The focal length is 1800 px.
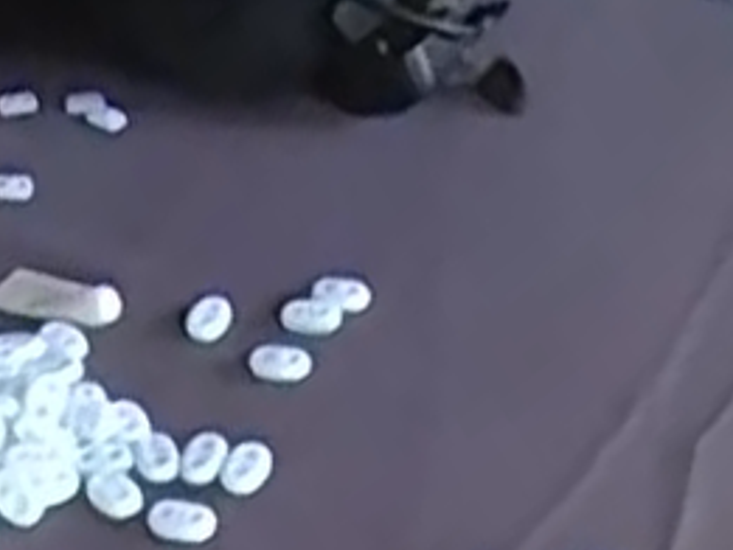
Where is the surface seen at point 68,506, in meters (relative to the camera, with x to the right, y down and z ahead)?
(-0.102, 0.080, 0.614)

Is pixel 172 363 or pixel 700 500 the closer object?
pixel 700 500

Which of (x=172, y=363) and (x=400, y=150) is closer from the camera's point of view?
(x=172, y=363)

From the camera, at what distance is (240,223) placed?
76.8 centimetres

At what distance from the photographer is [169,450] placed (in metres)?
0.638

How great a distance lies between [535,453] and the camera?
63.7 centimetres

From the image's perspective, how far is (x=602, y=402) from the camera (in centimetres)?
67.0

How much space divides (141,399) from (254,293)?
81mm

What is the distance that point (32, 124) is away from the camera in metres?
0.865

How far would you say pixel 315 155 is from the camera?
0.831 meters

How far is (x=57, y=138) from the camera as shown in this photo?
0.852 meters

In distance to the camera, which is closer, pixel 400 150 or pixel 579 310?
pixel 579 310

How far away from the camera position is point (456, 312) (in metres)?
0.717

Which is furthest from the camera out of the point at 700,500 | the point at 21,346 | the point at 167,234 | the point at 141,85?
the point at 141,85

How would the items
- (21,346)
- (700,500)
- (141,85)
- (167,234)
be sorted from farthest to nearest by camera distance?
(141,85), (167,234), (21,346), (700,500)

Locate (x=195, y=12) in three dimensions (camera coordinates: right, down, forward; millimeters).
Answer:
(-84, -128, 871)

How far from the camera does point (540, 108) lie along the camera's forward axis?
86.1cm

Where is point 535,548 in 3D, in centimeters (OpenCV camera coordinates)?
(5.4, 8.9, 59.0)

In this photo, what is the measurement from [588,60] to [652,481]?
1.031ft

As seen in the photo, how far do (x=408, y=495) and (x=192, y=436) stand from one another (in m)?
0.084

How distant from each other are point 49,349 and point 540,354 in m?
0.189

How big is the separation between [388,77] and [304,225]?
12.5 centimetres

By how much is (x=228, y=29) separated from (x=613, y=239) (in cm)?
22.5
